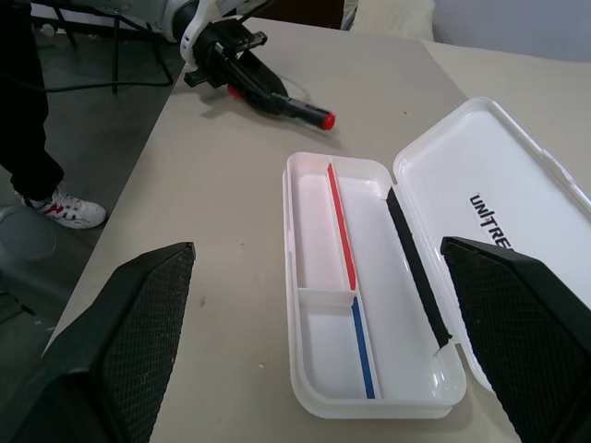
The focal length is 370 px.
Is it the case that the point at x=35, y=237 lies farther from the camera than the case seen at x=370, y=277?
Yes.
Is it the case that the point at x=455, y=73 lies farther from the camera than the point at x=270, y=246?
Yes.
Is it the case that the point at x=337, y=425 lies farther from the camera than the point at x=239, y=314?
No.
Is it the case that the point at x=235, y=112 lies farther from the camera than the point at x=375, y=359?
Yes.
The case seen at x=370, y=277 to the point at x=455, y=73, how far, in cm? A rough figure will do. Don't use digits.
Forty-five centimetres.
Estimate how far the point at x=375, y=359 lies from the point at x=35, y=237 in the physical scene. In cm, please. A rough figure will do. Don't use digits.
Thirty-seven centimetres.
